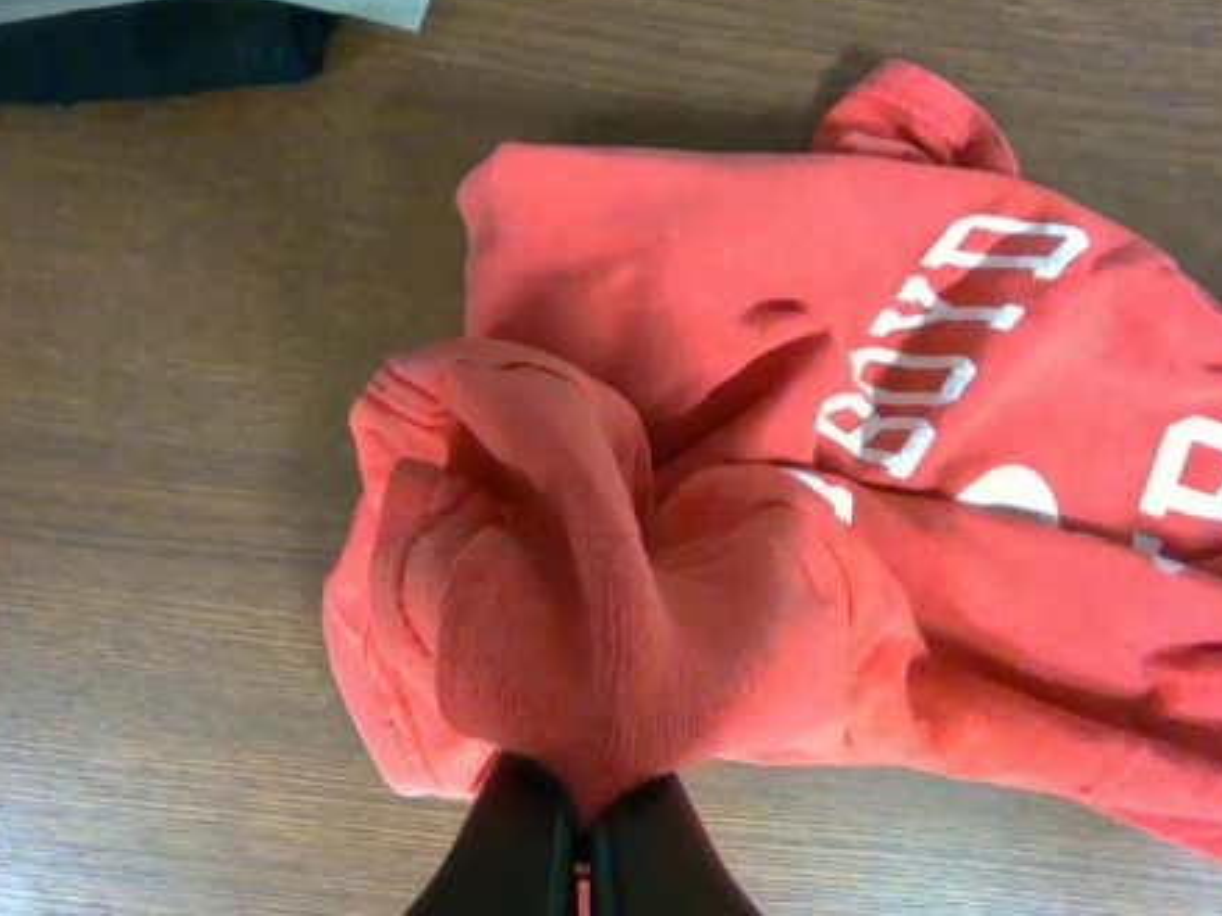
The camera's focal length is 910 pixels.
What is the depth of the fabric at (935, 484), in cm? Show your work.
Actual size ≈ 20.9 cm
Opposite edges: (901, 763), (982, 111)
Size in the image = sqrt((982 - 901)^2 + (763 - 111)^2) = 657 px
Depth = focal length * actual size / size in the image = 910 * 20.9 / 657 = 28.9 cm
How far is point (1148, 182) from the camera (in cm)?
30.5
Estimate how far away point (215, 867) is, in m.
0.27
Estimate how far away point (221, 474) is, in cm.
28.2
